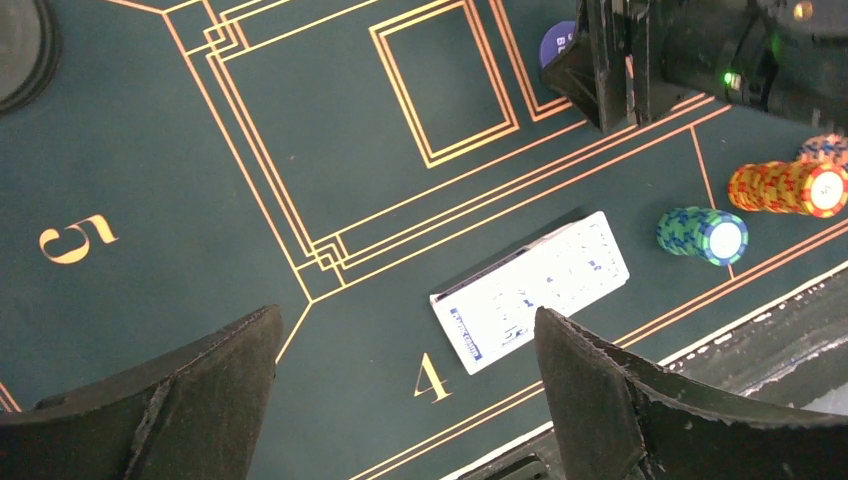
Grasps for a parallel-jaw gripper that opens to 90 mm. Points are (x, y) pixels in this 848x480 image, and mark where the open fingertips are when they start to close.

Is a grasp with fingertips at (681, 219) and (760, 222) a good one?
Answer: No

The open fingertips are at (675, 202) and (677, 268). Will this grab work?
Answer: Yes

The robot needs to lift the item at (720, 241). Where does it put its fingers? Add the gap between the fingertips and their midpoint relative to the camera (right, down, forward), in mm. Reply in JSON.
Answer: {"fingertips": [[686, 269], [703, 196]], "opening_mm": 62, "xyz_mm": [219, -9, 353]}

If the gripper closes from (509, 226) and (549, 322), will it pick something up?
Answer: Yes

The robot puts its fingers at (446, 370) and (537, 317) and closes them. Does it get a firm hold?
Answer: Yes

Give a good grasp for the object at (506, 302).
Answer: [[506, 240], [539, 310]]

